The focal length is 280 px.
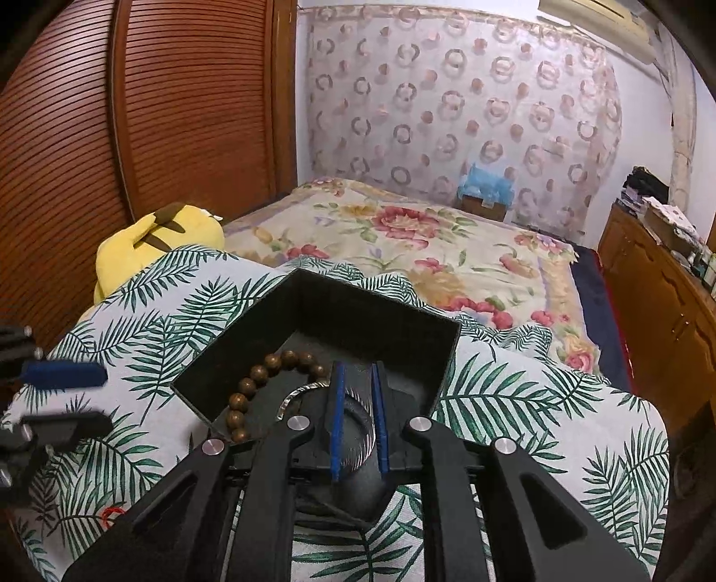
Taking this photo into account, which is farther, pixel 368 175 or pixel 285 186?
pixel 368 175

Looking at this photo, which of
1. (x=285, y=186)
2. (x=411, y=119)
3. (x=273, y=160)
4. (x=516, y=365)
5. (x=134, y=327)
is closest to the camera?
(x=516, y=365)

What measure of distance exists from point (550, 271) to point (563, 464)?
944 mm

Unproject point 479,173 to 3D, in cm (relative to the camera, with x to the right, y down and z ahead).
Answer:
(83.8, -87.3, 160.3)

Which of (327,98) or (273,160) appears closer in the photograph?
(273,160)

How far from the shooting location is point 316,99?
1678 millimetres

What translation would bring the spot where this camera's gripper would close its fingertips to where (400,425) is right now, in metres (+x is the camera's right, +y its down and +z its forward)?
(0.013, 0.003, -0.048)

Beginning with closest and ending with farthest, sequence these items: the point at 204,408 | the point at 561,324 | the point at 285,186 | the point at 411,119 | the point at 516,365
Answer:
the point at 204,408, the point at 516,365, the point at 561,324, the point at 285,186, the point at 411,119

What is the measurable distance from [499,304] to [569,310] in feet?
0.93

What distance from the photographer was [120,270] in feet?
1.35

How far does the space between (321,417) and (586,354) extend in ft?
2.53

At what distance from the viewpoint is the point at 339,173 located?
2.02m

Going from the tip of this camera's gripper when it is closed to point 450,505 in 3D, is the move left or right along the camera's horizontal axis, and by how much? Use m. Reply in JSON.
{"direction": "right", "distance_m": 0.020}

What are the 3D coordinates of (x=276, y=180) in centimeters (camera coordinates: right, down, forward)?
(-39.3, -59.4, 122.0)

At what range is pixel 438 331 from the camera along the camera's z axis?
0.551 ft

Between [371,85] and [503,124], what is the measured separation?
3.070 feet

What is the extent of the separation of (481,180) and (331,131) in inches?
45.85

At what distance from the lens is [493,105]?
1.28m

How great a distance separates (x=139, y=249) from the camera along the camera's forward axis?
0.47 metres

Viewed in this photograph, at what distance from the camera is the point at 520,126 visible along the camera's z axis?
1284 millimetres

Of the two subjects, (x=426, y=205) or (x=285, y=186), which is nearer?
(x=426, y=205)

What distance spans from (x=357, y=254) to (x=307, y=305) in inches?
25.94

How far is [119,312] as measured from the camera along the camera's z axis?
24.2 centimetres

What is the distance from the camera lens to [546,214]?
151.0 centimetres

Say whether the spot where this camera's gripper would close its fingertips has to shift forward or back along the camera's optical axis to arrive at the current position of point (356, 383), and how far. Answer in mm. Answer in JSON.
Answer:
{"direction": "forward", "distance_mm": 49}

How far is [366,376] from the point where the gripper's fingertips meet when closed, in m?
0.06

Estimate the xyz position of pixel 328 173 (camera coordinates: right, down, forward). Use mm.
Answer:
(-229, -1041, 2052)
